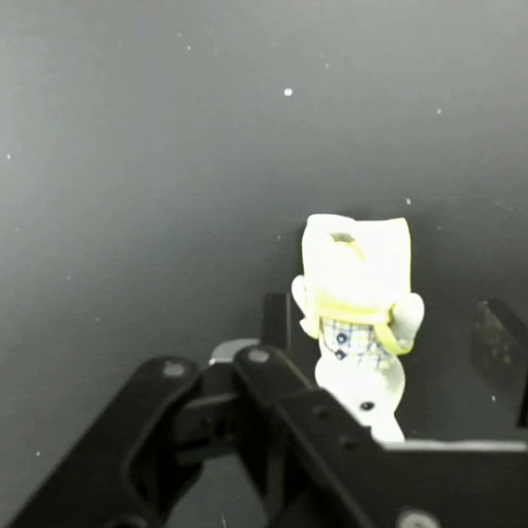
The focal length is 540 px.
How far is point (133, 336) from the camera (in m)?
0.208
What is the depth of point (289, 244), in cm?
20.3
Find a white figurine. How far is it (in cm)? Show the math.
Location: (360, 305)
Opposite edges: (300, 324), (417, 331)
Span in pixels = sqrt((417 - 300)^2 + (331 - 324)^2) = 117 px
Actual span: about 4.2 cm
Depth = focal length * actual span / span in pixels = 540 * 4.2 / 117 = 19.4 cm
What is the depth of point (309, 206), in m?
0.200
